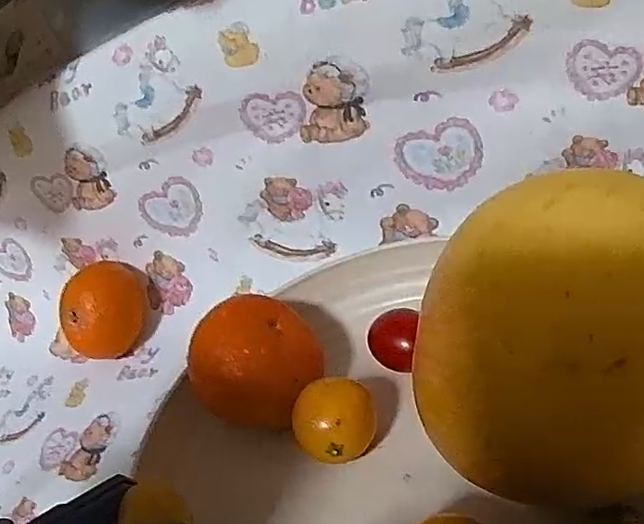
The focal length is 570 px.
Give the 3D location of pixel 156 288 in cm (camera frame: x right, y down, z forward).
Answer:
(-9.2, 1.1, 30.5)

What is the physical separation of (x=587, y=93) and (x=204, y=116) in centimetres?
15.7

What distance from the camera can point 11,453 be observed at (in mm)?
275

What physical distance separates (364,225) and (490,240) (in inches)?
5.66

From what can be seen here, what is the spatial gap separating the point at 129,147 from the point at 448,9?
153mm

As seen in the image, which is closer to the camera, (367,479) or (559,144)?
(367,479)

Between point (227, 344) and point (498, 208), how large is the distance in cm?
10.7

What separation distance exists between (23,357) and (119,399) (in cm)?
12.2

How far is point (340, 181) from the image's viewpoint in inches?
9.85

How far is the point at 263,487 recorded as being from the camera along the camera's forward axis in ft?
0.617

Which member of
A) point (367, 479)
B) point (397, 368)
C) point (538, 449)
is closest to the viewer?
point (538, 449)

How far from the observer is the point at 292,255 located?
0.277 metres

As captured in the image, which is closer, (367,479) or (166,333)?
(367,479)

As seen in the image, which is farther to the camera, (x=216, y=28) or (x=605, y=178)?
(x=216, y=28)

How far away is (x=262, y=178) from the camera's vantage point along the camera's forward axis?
25.7cm

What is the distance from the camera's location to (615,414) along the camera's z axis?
0.096m

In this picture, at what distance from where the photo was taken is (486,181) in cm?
23.2

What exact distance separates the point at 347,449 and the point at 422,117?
5.18 inches

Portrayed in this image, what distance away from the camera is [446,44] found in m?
0.201

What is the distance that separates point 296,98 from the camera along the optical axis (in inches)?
9.03

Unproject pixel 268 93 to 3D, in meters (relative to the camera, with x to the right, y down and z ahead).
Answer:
(-0.025, -0.070, 0.230)

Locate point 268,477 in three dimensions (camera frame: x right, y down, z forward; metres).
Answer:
(-0.021, 0.074, 0.190)

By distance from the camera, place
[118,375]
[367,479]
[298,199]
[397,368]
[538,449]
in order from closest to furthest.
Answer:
[538,449], [367,479], [397,368], [298,199], [118,375]
